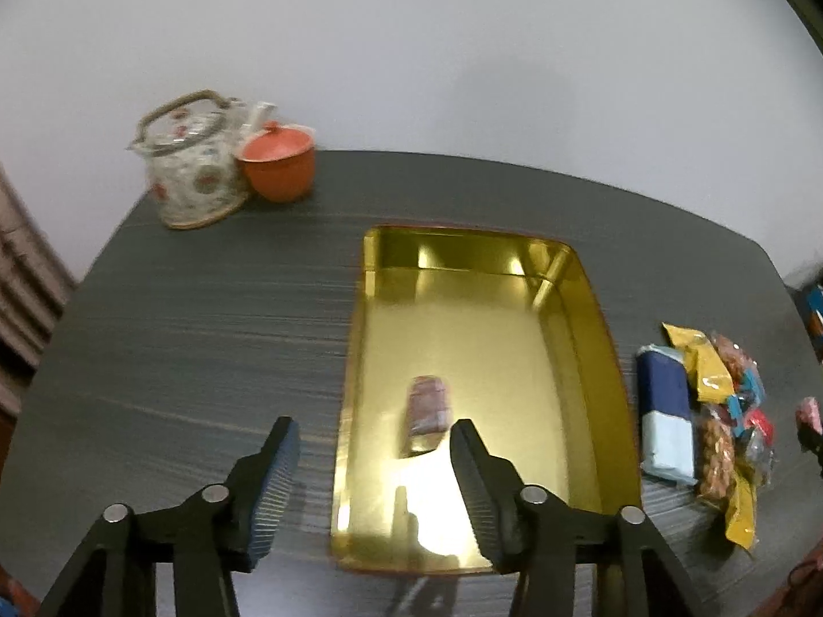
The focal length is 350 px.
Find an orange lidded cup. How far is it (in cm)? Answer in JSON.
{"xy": [280, 166], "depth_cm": 31.2}
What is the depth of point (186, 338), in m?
0.264
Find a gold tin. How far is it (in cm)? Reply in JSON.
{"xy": [589, 312], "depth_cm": 22.8}
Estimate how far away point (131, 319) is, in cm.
27.6
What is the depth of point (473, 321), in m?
0.267
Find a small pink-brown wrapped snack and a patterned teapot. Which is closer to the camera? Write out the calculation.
Small pink-brown wrapped snack: pixel (427, 413), depth: about 18.0 cm
Patterned teapot: pixel (194, 169), depth: about 29.9 cm
Depths: 18.0 < 29.9
Closer to the camera: small pink-brown wrapped snack
